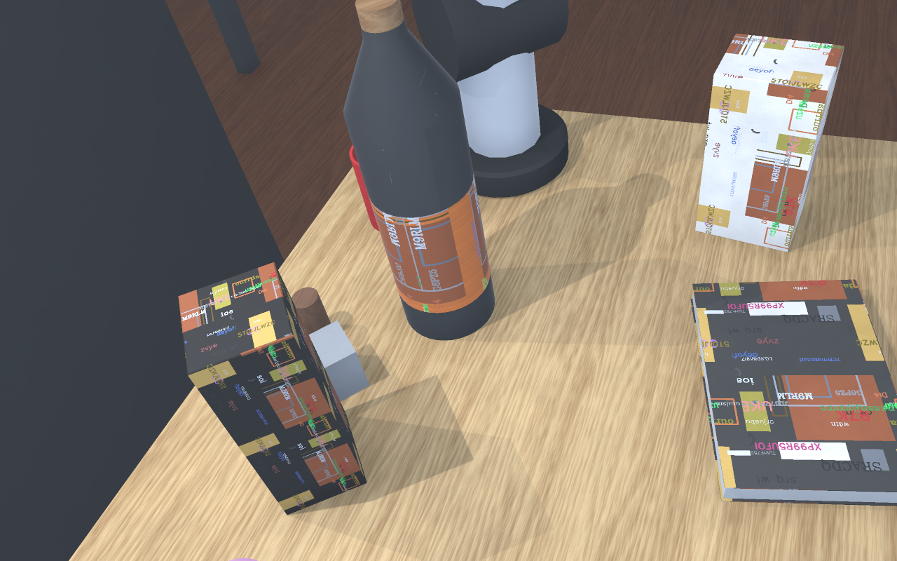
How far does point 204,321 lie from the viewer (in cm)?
47.2

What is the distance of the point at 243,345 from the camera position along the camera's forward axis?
1.486 ft

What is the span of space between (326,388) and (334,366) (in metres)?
0.076

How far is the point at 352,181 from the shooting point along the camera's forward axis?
0.867m

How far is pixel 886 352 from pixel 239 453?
1.798ft

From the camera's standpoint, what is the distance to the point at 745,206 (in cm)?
67.4

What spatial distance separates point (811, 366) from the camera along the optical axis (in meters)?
0.576

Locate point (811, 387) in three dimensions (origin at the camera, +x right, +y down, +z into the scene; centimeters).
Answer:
(28.0, 8.2, 56.3)

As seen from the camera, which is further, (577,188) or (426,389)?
(577,188)

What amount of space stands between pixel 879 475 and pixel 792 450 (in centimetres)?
5.7

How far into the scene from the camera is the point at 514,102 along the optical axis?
74.9 cm

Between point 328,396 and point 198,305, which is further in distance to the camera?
point 328,396

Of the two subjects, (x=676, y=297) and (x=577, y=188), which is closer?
(x=676, y=297)

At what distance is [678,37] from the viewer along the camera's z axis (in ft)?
6.840

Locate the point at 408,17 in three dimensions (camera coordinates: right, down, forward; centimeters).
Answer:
(-13.4, -87.2, 242.5)

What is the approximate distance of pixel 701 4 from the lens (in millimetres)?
2188

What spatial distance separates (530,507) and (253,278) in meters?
0.268
